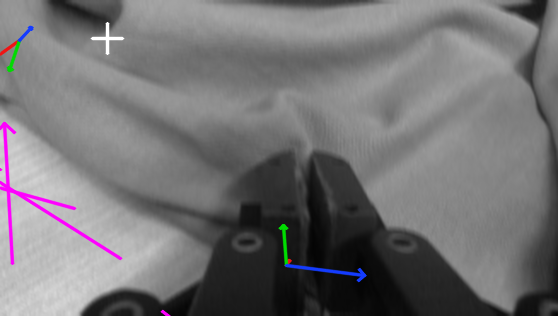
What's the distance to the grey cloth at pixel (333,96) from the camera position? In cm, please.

Maybe 12.5 cm.

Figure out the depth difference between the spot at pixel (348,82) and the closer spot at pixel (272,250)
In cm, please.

Looks like 6.5 cm.

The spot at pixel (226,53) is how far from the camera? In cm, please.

11.6 cm, roughly.

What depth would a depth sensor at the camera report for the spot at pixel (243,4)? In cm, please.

Roughly 14.2 cm.

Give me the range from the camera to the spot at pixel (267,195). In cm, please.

Close to 8.2 cm.

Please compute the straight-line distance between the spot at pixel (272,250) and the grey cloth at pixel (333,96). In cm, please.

That's roughly 7.1 cm.

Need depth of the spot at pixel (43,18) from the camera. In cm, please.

11.4 cm, roughly.

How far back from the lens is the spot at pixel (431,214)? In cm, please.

Looks like 10.4 cm.

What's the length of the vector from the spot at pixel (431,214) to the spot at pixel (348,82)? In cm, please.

About 5.4 cm apart.

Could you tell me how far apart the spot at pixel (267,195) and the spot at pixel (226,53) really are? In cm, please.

Best guess: 5.5 cm.

